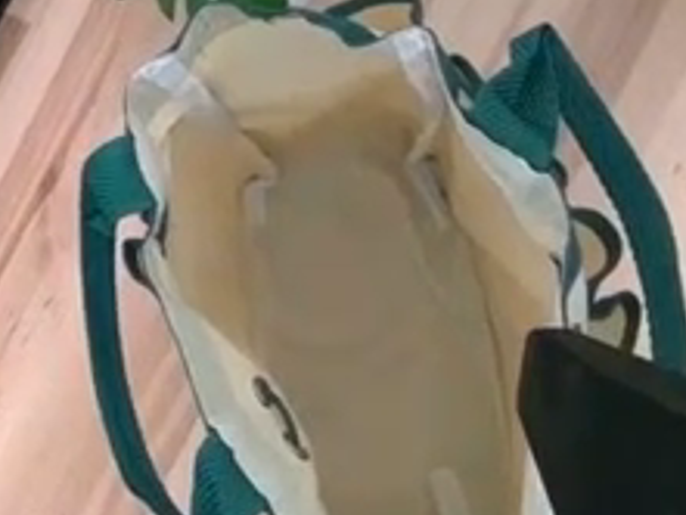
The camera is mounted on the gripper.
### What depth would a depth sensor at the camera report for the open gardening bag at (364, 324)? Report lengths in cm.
43.6 centimetres

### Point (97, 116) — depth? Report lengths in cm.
46.2 centimetres

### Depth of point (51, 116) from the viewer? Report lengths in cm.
46.4 centimetres

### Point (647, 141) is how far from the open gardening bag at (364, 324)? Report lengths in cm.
13.6 centimetres

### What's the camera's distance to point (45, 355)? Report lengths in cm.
44.8 centimetres

